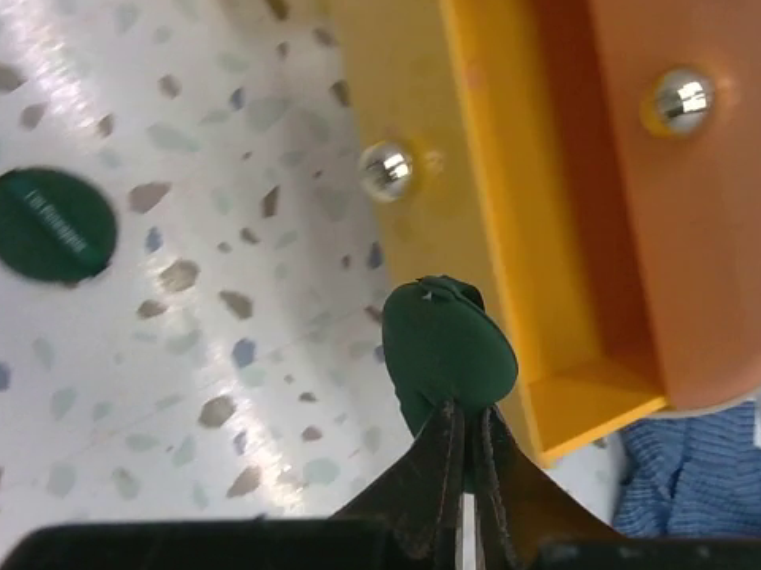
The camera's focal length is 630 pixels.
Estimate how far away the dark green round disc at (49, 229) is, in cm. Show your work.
Physical size: about 5.0 cm
Edges: (49, 168), (49, 281)
Apparent size = 281 - 168 = 113 px
Depth = focal length * physical size / apparent size = 630 * 5.0 / 113 = 27.9 cm
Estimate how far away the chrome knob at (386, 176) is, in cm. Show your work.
Physical size: about 2.0 cm
Edges: (386, 141), (386, 201)
Apparent size = 201 - 141 = 60 px
Depth = focal length * physical size / apparent size = 630 * 2.0 / 60 = 21.0 cm
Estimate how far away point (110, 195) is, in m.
0.291
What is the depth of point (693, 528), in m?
0.497
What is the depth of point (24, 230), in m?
0.268
